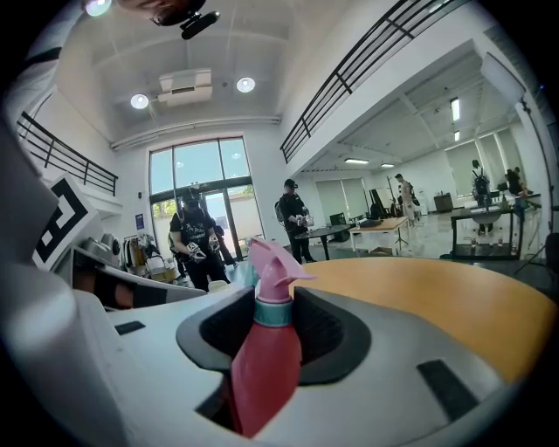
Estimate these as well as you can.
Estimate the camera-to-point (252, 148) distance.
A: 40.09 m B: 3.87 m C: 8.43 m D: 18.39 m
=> B
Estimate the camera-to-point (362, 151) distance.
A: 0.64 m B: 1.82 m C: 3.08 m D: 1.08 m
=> C
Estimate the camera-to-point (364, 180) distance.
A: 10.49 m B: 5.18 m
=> B
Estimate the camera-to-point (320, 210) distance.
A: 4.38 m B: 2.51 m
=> A
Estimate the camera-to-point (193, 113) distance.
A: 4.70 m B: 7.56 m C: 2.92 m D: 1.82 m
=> C
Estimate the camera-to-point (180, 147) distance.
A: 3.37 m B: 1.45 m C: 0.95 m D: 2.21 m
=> A
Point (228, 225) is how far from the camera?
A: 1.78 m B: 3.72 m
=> B
